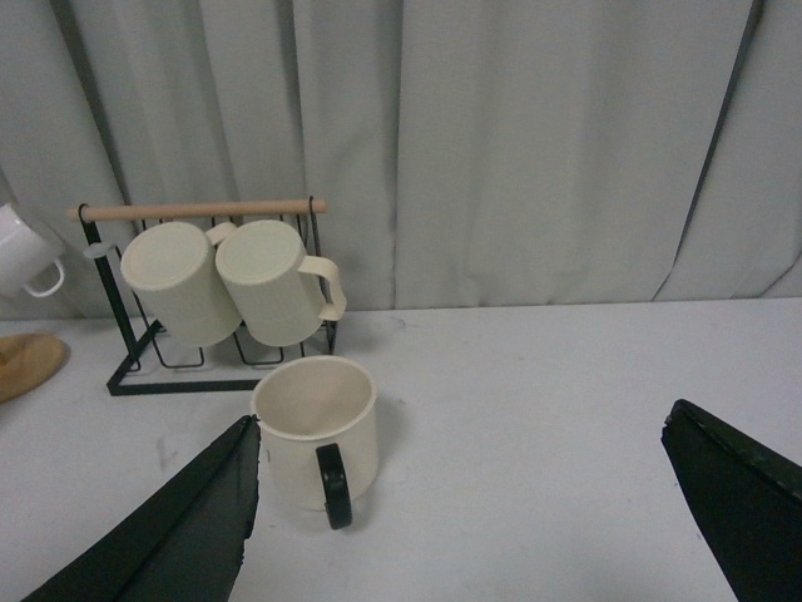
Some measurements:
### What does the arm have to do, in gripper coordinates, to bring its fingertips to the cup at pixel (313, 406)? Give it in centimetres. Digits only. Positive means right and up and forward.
-8.6, -22.5, 25.9

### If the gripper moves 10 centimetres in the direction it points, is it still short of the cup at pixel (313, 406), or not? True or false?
true

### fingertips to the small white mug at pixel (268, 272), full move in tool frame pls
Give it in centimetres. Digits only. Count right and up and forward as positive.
-11.8, -11.1, 29.2

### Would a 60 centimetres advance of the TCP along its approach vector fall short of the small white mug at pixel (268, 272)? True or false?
false

